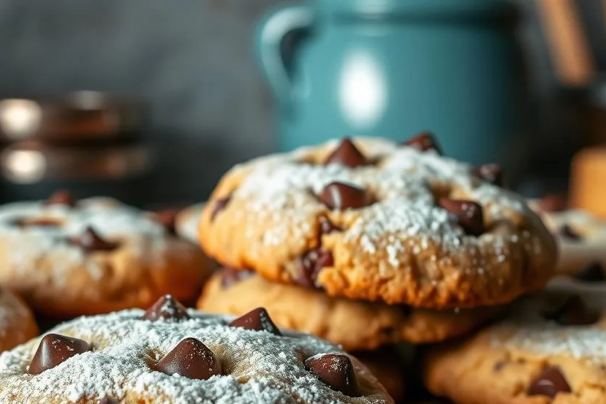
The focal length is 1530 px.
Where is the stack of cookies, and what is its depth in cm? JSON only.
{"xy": [372, 245], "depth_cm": 32.4}
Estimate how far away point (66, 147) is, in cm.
54.0
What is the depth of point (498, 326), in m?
0.345
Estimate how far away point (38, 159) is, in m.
0.532
